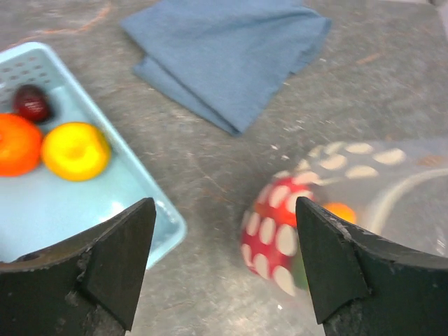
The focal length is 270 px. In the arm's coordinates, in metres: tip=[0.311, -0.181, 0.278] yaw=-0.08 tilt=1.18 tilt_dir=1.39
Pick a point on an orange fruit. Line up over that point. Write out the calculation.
Orange fruit: pixel (21, 138)
Where the gripper would land: (187, 226)
Gap right in the picture ≈ -0.197 m
Gap up in the picture ≈ 0.102 m
Picture right, in the arm's axes = (cos(yaw), sin(yaw)) = (cos(-0.08), sin(-0.08)) = (0.997, -0.080)
Picture up, in the arm's axes = (-sin(yaw), cos(yaw)) = (0.080, 0.997)
Move = gap right × picture right + gap up × picture up = -0.197 × (0.997, -0.080) + 0.102 × (0.080, 0.997) = (-0.188, 0.117) m
New position = tip + move = (0.311, -0.181) + (-0.188, 0.117) = (0.123, -0.064) m
Length of the move = √((-0.188)² + 0.117²) = 0.221 m
Lined up to begin with (within 0.02 m)? 0.221 ≥ 0.02, so no
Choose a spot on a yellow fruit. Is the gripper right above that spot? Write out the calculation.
Yellow fruit: pixel (75, 153)
Where the gripper would land: (187, 226)
Gap right in the picture ≈ -0.135 m
Gap up in the picture ≈ 0.085 m
Picture right, in the arm's axes = (cos(yaw), sin(yaw)) = (cos(-0.08), sin(-0.08)) = (0.997, -0.080)
Picture up, in the arm's axes = (-sin(yaw), cos(yaw)) = (0.080, 0.997)
Move = gap right × picture right + gap up × picture up = -0.135 × (0.997, -0.080) + 0.085 × (0.080, 0.997) = (-0.128, 0.096) m
New position = tip + move = (0.311, -0.181) + (-0.128, 0.096) = (0.183, -0.085) m
Length of the move = √((-0.128)² + 0.096²) = 0.160 m
Lined up (within 0.02 m)? 0.160 ≥ 0.02, so no
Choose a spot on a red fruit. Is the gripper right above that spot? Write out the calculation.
Red fruit: pixel (30, 104)
Where the gripper would land: (187, 226)
Gap right in the picture ≈ -0.198 m
Gap up in the picture ≈ 0.149 m
Picture right, in the arm's axes = (cos(yaw), sin(yaw)) = (cos(-0.08), sin(-0.08)) = (0.997, -0.080)
Picture up, in the arm's axes = (-sin(yaw), cos(yaw)) = (0.080, 0.997)
Move = gap right × picture right + gap up × picture up = -0.198 × (0.997, -0.080) + 0.149 × (0.080, 0.997) = (-0.185, 0.164) m
New position = tip + move = (0.311, -0.181) + (-0.185, 0.164) = (0.126, -0.017) m
Length of the move = √((-0.185)² + 0.164²) = 0.247 m
Lined up (within 0.02 m)? 0.247 ≥ 0.02, so no
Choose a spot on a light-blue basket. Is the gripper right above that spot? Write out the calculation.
Light-blue basket: pixel (45, 209)
Where the gripper would land: (187, 226)
Gap right in the picture ≈ -0.177 m
Gap up in the picture ≈ 0.025 m
Picture right, in the arm's axes = (cos(yaw), sin(yaw)) = (cos(-0.08), sin(-0.08)) = (0.997, -0.080)
Picture up, in the arm's axes = (-sin(yaw), cos(yaw)) = (0.080, 0.997)
Move = gap right × picture right + gap up × picture up = -0.177 × (0.997, -0.080) + 0.025 × (0.080, 0.997) = (-0.174, 0.039) m
New position = tip + move = (0.311, -0.181) + (-0.174, 0.039) = (0.137, -0.142) m
Length of the move = √((-0.174)² + 0.039²) = 0.178 m
Lined up (within 0.02 m)? 0.178 ≥ 0.02, so no
